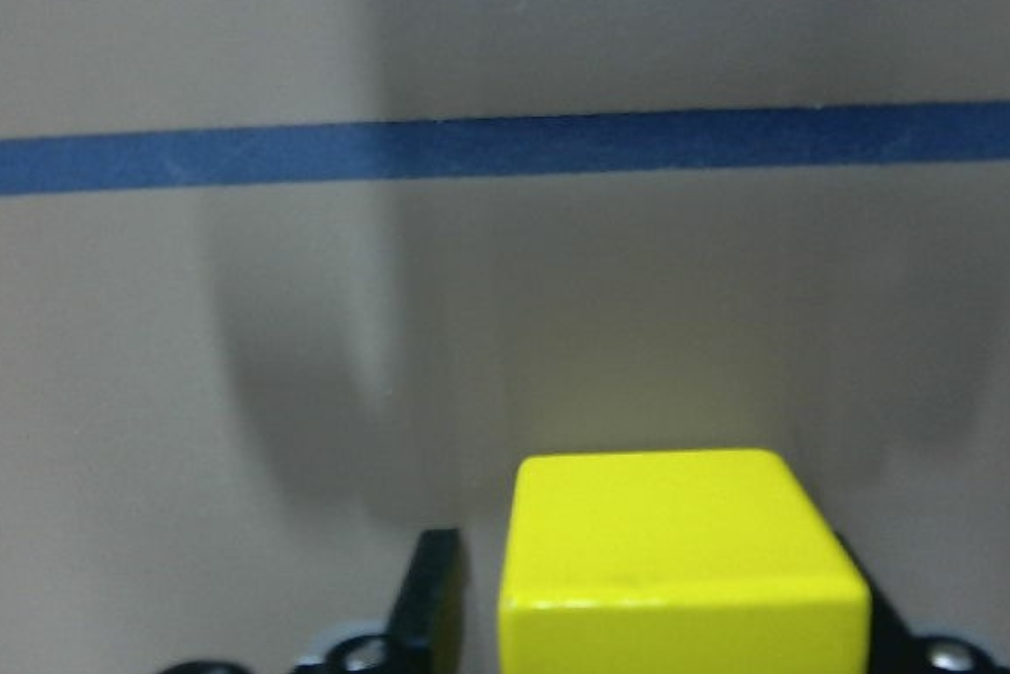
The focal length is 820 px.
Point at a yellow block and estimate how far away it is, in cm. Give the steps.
Position in the image: (681, 591)
Edges: (502, 587), (868, 587)
Size in the image = 868 - 502 = 366 px
Real size ≈ 5.0 cm
Distance from the camera = focal length · real size / size in the image = 820 · 5.0 / 366 = 11.2 cm
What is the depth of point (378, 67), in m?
0.145
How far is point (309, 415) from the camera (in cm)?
16.1
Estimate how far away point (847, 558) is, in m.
0.118
